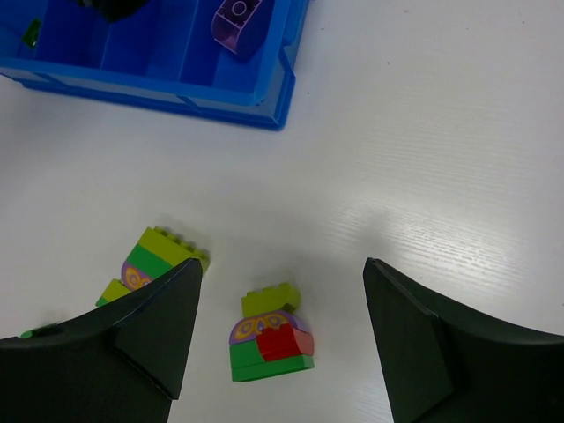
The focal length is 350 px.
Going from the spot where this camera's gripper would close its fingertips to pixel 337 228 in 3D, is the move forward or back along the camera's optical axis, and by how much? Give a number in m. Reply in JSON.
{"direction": "forward", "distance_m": 0.173}

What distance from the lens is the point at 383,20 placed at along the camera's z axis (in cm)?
32.2

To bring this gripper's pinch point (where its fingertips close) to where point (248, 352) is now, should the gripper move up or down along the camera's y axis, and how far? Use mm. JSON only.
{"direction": "down", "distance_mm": 92}

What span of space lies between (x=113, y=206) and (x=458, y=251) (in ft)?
1.152

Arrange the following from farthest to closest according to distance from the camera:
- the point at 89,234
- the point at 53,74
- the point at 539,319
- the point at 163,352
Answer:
the point at 89,234, the point at 53,74, the point at 539,319, the point at 163,352

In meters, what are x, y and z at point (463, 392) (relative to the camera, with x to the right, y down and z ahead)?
(0.034, 0.035, 0.067)

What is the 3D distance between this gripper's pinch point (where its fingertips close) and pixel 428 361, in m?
0.076

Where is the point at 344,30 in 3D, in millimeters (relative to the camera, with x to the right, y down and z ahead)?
(53, -178, 330)

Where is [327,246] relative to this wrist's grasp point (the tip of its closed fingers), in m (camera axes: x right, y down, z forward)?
(0.039, 0.007, 0.174)

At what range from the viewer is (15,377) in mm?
49

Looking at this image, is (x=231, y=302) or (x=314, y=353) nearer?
(x=314, y=353)

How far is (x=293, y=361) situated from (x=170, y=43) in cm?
34.1

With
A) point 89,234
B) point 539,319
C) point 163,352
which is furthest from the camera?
point 89,234

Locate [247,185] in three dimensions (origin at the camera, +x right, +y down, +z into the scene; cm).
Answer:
(-4.1, -3.0, 34.4)

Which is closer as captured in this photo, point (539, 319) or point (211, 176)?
point (539, 319)

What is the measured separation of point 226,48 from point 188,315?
30.2cm

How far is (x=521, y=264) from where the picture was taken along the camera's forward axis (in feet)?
0.935

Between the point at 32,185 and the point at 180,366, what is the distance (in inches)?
15.77

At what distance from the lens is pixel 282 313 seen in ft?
0.957

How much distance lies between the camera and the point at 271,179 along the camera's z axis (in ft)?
1.111

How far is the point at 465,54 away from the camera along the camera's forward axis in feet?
0.997

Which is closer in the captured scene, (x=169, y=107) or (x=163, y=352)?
(x=163, y=352)

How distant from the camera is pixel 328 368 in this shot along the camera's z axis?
1.037 feet

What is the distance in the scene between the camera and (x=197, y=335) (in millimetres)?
348

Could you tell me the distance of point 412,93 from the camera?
313mm

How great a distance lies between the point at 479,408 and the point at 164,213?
0.344 m

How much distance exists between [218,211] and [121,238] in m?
0.117
